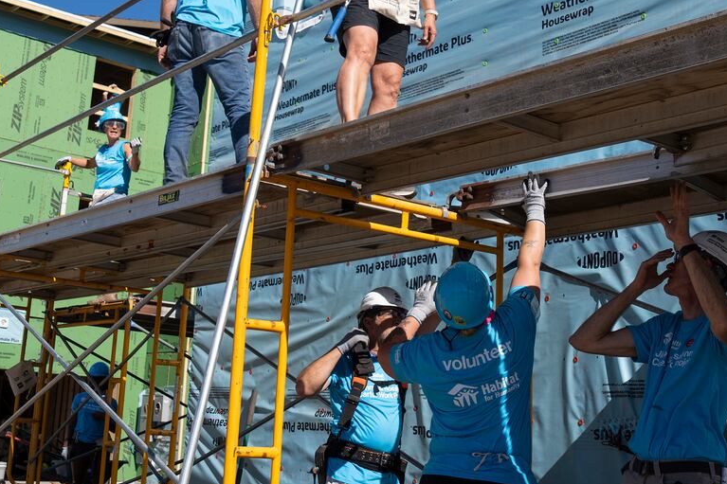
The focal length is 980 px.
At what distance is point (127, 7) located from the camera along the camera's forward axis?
5852 millimetres

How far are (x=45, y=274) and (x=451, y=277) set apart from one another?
534 centimetres

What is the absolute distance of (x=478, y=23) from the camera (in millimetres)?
6795

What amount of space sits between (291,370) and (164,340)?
8570 mm

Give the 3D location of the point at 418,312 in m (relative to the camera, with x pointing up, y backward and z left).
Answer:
(-0.32, -4.64, -0.26)

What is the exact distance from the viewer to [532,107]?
3.54 m

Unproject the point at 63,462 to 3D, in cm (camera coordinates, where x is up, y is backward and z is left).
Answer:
(-222, -1022, 305)

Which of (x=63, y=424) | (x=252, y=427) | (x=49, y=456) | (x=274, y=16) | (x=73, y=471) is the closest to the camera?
(x=274, y=16)

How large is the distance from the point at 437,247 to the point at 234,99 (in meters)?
1.77

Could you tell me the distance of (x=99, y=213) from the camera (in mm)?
6030

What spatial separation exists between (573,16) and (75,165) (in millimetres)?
5449

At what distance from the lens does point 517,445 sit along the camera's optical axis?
12.0ft

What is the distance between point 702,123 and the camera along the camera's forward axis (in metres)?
3.59

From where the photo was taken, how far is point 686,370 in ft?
12.4

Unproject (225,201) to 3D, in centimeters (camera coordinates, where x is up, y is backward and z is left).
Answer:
(22, -526, 74)

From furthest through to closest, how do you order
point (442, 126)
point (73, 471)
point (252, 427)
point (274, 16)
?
point (73, 471) > point (252, 427) > point (274, 16) > point (442, 126)

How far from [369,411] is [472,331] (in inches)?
80.1

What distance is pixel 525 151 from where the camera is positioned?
4094 millimetres

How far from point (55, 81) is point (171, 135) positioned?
1349 cm

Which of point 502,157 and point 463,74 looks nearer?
point 502,157

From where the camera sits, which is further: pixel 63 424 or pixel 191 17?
pixel 63 424

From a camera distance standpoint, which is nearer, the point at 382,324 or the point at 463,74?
the point at 382,324

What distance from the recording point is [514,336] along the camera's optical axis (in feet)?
12.1
